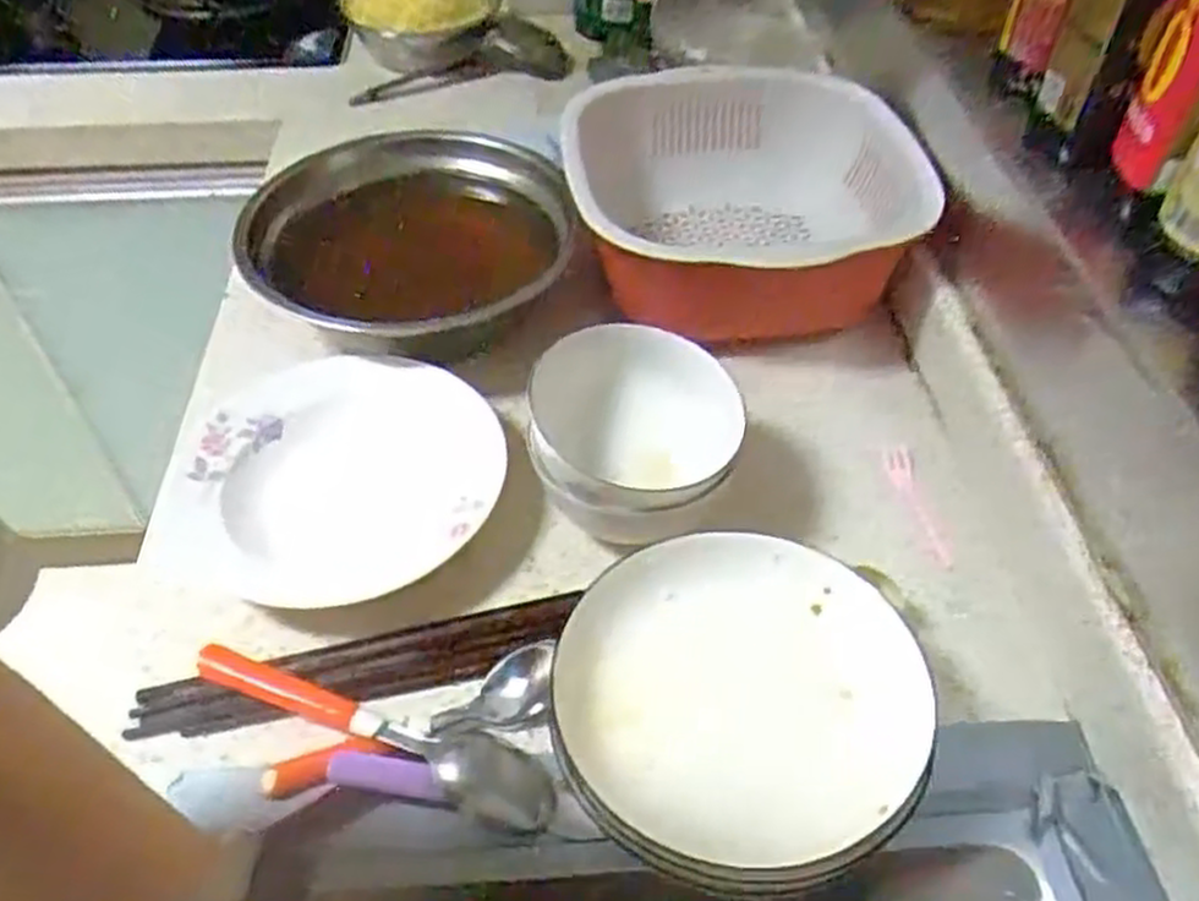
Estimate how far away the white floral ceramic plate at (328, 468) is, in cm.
56.9
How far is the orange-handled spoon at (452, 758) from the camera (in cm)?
47.3
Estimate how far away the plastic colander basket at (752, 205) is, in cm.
71.3
